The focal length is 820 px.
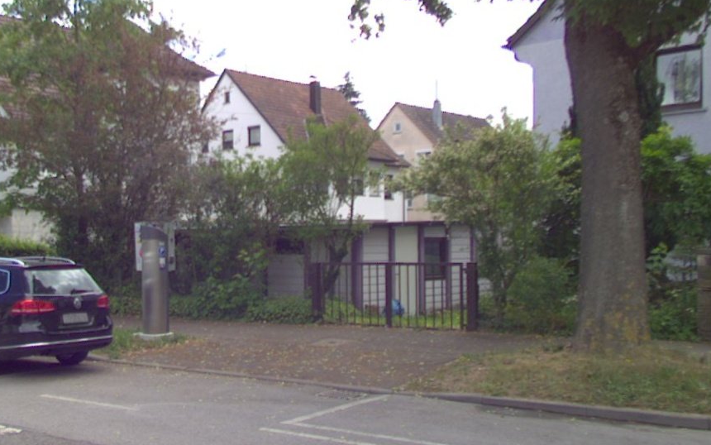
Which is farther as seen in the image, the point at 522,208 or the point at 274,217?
the point at 274,217

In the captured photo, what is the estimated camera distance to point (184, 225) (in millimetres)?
18254

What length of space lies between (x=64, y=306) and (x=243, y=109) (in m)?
37.2

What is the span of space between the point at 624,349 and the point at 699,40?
11.3ft

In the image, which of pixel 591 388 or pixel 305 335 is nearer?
pixel 591 388

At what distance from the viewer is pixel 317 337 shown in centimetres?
1352

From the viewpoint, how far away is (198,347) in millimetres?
12498

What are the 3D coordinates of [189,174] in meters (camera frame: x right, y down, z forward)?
(-3.26, -0.92, 15.99)

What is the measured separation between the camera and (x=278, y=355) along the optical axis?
38.6 ft

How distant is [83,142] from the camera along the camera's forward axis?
17.9 metres

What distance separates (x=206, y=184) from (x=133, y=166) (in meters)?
3.92

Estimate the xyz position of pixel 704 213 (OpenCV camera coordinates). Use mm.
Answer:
(5088, -107, 13646)

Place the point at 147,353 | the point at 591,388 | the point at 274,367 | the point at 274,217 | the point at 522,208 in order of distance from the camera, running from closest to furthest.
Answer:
the point at 591,388, the point at 274,367, the point at 147,353, the point at 522,208, the point at 274,217

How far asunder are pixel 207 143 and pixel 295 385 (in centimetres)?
937

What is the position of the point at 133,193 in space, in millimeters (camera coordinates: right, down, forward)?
(-4823, -630, 17525)

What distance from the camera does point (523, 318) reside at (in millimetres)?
13517

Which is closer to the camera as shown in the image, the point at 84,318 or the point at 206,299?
the point at 84,318

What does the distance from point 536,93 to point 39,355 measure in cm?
1548

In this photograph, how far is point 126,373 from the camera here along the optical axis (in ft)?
34.5

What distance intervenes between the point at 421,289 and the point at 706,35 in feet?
34.2

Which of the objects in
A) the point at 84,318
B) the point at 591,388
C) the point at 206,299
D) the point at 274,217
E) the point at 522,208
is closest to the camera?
the point at 591,388

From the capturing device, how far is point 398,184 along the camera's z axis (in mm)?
14081

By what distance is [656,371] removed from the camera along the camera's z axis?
8.83 meters
